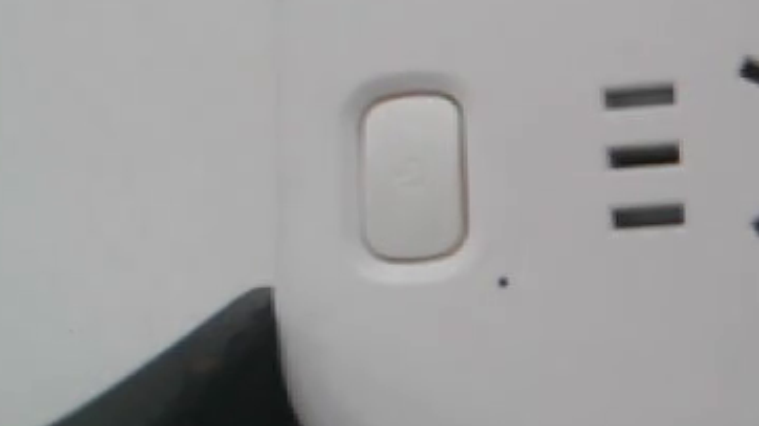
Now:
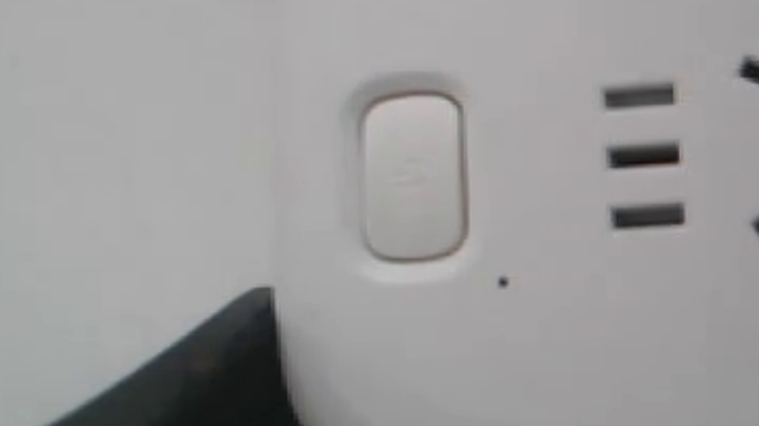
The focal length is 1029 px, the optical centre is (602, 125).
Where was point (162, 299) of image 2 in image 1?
[163, 300]
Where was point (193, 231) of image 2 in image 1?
[194, 233]
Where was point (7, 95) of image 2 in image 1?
[9, 98]
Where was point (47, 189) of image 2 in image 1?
[49, 192]
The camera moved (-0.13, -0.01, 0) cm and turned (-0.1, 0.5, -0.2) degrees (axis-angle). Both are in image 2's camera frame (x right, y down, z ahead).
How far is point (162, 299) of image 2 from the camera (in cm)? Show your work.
In image 1: (163, 300)
Lens distortion: small
With the camera's turn undone = (163, 300) rotated by (0.1, -0.5, 0.2) degrees = (152, 297)
Parallax in x = 152 - 162 = -10 px
Pixels from centre = 152 - 602 = -450 px
Depth = (focal length × move right - pixels from centre × move ahead) / parallax = (1029 × (-0.13) - (-450) × 0) / (-10) = (-133.77 - 0) / (-10) = -133.77 / (-10) = 13.4 cm
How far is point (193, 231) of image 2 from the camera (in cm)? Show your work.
In image 1: (194, 233)
Lens distortion: small
With the camera's turn undone = (194, 233) rotated by (0.1, -0.5, 0.2) degrees = (183, 230)
Parallax in x = 183 - 193 = -10 px
Pixels from centre = 183 - 602 = -419 px
Depth = (focal length × move right - pixels from centre × move ahead) / parallax = (1029 × (-0.13) - (-419) × 0) / (-10) = (-133.77 - 0) / (-10) = -133.77 / (-10) = 13.4 cm
